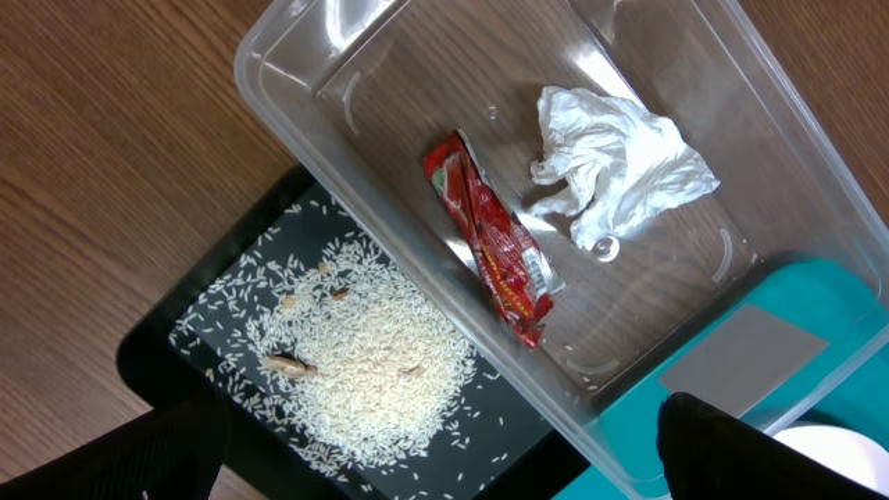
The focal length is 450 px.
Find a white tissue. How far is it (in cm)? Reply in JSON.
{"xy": [625, 160], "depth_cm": 24.6}
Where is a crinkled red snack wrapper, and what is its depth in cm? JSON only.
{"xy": [520, 278], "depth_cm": 29.1}
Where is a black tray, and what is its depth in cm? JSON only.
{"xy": [161, 368], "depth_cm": 29.6}
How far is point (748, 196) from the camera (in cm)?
30.3
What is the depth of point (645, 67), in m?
0.288
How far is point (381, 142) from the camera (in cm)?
29.5
